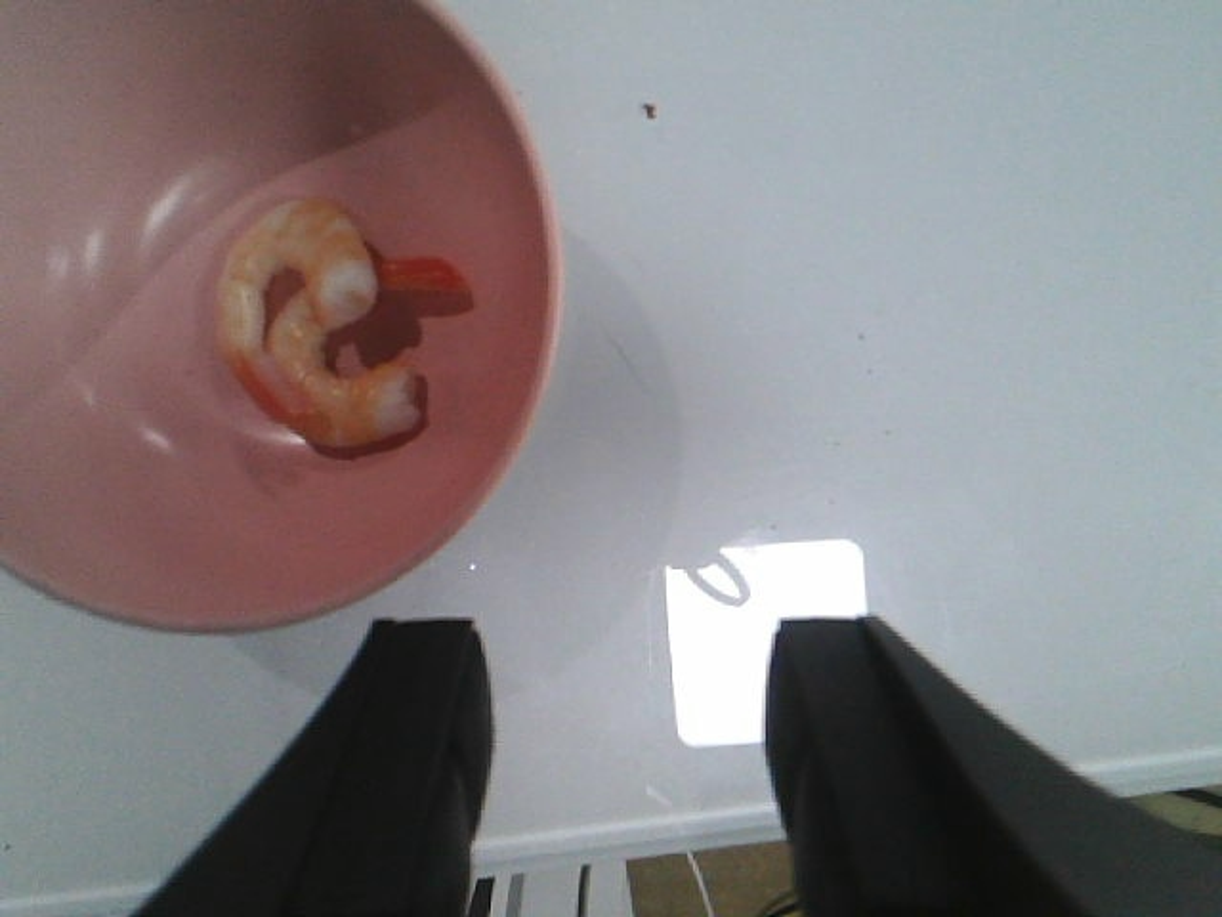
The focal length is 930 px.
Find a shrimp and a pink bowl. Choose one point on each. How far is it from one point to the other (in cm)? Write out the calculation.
Shrimp: pixel (308, 237), depth ~ 21.5 cm
Pink bowl: pixel (163, 507), depth ~ 20.5 cm
Difference across the image ~ 6.7 cm
Depth difference = 21.5 - 20.5 = 1.0 cm
Straight-line distance = sqrt(difference across the image**2 + depth difference**2) = sqrt(6.7**2 + 1.0**2) = 6.8 cm
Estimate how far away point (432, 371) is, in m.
0.218
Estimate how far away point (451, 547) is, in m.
0.238
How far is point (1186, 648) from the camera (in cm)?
24.2
